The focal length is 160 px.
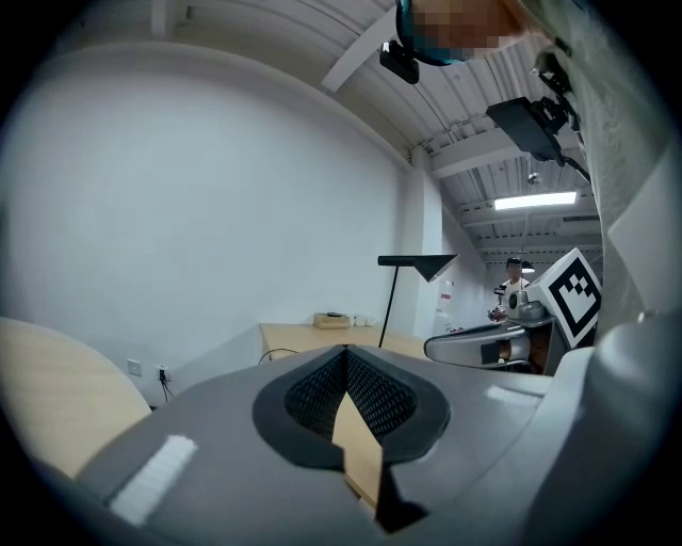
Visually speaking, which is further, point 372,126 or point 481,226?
point 481,226

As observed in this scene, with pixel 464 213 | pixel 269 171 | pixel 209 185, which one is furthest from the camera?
pixel 464 213

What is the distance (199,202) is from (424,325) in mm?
2205

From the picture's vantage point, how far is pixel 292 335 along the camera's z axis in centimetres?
81.4

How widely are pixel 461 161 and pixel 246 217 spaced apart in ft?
8.216

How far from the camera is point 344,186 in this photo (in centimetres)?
121.2

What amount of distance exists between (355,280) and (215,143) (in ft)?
4.453

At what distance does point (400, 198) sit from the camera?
1.707 m

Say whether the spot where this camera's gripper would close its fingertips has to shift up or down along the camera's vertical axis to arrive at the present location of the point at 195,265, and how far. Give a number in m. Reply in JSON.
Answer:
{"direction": "up", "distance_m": 0.086}

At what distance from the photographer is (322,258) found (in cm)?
112.2

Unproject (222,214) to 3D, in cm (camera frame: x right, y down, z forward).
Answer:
(-64.5, -30.6, 72.7)

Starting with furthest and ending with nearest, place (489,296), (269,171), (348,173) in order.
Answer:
(489,296) > (348,173) > (269,171)

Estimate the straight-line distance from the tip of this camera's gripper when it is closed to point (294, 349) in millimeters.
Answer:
651

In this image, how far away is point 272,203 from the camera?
890 mm

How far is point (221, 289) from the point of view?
747 mm

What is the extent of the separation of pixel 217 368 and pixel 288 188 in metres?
1.188

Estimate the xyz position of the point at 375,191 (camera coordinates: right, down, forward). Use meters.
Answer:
(0.328, -0.773, 1.443)

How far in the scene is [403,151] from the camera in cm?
174.8

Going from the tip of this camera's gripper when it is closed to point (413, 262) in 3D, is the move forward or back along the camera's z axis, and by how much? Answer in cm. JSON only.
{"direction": "forward", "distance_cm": 50.2}

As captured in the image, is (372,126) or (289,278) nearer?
(289,278)

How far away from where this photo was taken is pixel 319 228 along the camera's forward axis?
1095 millimetres

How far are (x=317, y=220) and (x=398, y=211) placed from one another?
1.037 meters

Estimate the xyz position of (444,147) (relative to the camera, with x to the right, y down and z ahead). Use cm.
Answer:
(147.8, -177.4, 172.9)

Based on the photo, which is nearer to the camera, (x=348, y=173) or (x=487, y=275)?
(x=348, y=173)

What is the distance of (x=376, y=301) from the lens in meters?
1.491

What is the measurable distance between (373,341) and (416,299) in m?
0.861

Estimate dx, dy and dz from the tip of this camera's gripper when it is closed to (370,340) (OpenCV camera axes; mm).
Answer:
(170, 377, 833)
